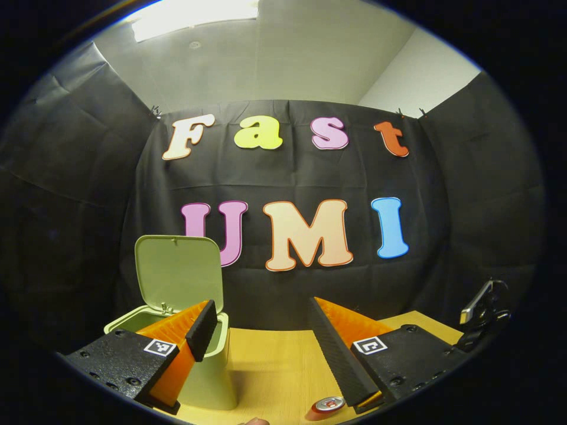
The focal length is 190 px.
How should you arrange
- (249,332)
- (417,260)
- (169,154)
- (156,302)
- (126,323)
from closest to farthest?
(126,323) → (156,302) → (249,332) → (417,260) → (169,154)

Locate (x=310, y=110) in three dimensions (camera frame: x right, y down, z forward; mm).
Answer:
(160, -617, 863)

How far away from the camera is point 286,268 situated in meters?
0.70

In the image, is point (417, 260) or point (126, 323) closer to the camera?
point (126, 323)

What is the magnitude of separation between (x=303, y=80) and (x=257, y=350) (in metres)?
2.71

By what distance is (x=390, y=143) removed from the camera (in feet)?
2.69

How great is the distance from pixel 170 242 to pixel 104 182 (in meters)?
0.60

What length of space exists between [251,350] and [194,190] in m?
0.77

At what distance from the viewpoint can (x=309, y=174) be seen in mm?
787

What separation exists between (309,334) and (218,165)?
0.92 m

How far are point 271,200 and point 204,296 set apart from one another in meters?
0.51

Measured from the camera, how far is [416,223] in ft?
2.37

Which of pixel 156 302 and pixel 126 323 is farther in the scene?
pixel 156 302

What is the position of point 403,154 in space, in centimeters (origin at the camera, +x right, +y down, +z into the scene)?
(63.8, -34.5, 80.7)

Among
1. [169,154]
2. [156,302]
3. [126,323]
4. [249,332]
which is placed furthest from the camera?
[169,154]

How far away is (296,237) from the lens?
72.3 centimetres

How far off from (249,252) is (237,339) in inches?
15.97

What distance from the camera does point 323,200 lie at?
0.76 meters

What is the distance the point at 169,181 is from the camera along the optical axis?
0.77 metres

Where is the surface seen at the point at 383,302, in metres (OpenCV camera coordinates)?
(0.465, 0.454, 0.680)

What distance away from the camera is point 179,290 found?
1.013 feet

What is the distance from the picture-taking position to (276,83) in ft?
5.92

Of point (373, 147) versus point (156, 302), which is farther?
point (373, 147)
